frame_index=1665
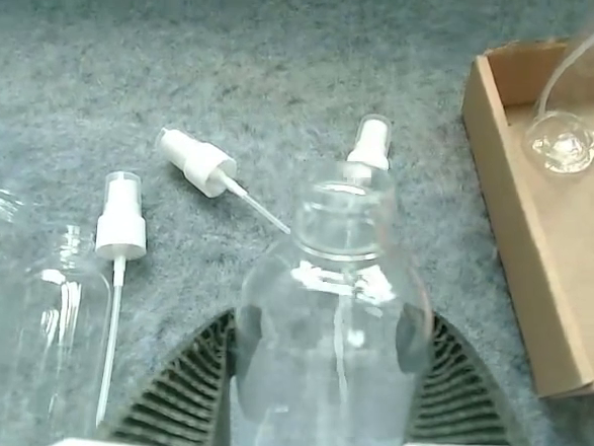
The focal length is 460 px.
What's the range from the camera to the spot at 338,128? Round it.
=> 10 inches
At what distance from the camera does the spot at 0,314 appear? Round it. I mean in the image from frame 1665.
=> 9 inches
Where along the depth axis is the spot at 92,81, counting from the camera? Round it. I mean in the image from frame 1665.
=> 11 inches
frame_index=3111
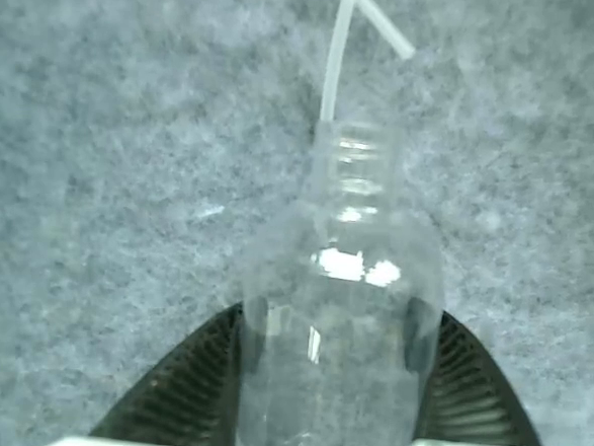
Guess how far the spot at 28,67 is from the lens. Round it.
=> 5 inches
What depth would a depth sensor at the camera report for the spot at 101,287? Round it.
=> 5 inches
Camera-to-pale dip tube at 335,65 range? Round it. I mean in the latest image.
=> 4 inches
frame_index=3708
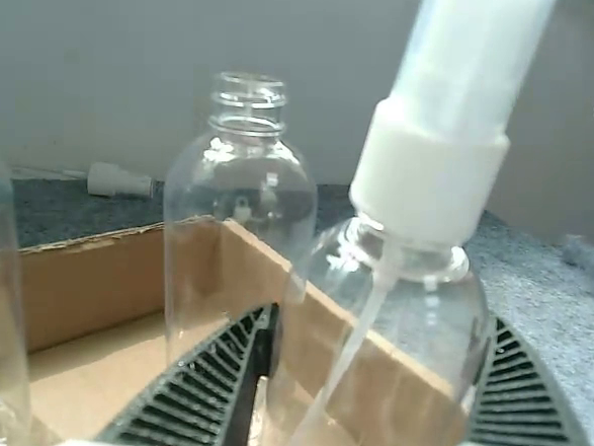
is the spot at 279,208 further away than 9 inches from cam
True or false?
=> False
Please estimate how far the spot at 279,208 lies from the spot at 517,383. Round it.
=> 3 inches
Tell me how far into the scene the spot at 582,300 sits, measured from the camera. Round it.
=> 12 inches
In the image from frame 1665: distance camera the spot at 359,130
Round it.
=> 9 inches
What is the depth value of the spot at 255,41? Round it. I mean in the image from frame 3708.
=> 14 inches
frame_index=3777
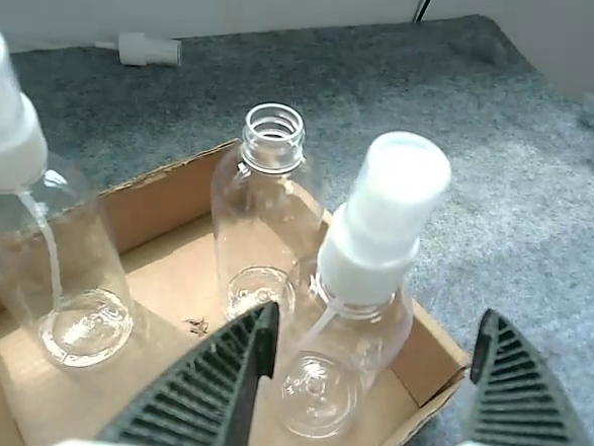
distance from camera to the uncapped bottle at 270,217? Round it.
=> 6 inches
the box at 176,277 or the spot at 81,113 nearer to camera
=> The box at 176,277
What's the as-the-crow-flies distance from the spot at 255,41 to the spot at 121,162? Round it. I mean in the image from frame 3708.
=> 5 inches
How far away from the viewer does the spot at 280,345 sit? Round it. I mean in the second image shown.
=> 4 inches
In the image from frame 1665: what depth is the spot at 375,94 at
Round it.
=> 10 inches
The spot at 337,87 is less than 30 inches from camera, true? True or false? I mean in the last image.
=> True
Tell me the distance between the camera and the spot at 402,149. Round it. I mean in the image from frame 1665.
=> 10 inches
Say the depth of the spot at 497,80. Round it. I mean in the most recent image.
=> 15 inches
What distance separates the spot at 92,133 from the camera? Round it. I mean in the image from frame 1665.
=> 11 inches
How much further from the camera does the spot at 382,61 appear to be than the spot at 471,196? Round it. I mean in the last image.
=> 4 inches
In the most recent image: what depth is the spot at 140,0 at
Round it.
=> 13 inches
